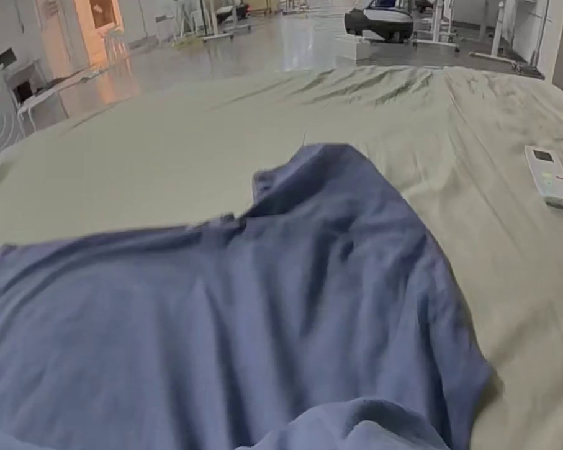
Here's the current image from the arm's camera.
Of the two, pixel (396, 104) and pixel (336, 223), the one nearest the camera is pixel (336, 223).
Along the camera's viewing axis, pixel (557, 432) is 160 millimetres out.
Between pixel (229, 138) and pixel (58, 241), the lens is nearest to pixel (58, 241).
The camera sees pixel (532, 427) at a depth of 169 millimetres.
